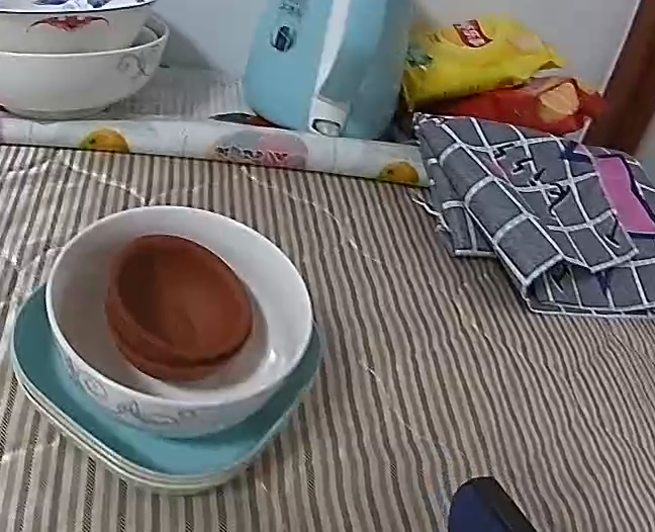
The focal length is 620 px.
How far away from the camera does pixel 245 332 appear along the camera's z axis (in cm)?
29.1

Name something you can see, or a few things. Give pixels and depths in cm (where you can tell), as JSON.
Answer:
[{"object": "plain white bowl", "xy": [58, 78], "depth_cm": 42.2}, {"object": "kettle", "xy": [331, 22], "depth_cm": 48.5}, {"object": "patterned bowl", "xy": [63, 7]}]

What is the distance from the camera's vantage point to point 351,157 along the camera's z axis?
0.52 metres

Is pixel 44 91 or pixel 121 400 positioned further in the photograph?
pixel 44 91

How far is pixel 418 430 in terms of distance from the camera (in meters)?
0.35

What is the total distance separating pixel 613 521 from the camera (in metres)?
0.34

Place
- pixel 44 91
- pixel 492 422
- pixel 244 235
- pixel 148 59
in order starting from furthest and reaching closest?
1. pixel 148 59
2. pixel 44 91
3. pixel 492 422
4. pixel 244 235

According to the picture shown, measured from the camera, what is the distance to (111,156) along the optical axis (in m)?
0.47

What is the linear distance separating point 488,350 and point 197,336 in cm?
22.3

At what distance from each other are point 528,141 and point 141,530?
17.76 inches

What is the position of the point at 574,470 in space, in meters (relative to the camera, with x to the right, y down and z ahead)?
(0.164, 0.126, 0.363)

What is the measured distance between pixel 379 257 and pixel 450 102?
24.2 cm

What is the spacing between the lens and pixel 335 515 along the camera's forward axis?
29.4 cm

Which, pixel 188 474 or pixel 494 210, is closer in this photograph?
pixel 188 474

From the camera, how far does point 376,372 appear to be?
0.38 m

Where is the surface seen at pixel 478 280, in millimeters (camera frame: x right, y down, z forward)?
(119, 10, 479)

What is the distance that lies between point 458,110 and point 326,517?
0.46 meters

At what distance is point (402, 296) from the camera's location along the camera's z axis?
1.433 feet
